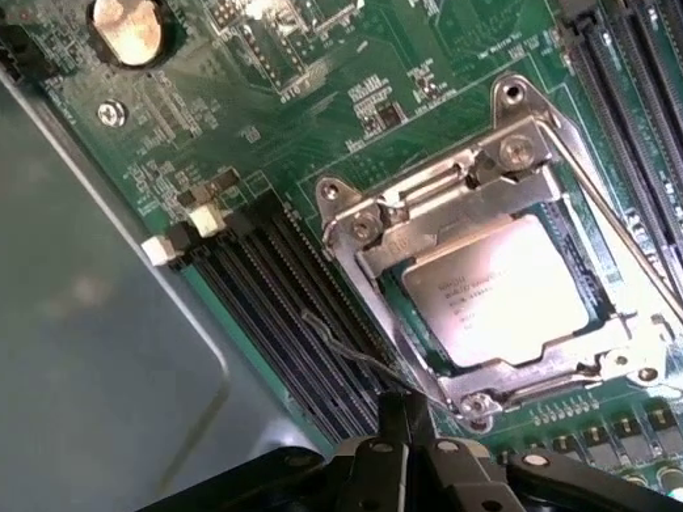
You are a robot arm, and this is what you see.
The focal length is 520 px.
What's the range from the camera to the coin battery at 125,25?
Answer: 139 mm.
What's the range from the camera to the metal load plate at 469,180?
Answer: 136 mm.
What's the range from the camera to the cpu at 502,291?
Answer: 144 mm.
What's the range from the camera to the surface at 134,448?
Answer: 141 mm.
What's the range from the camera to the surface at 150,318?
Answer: 164 mm.
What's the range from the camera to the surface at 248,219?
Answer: 140 mm.
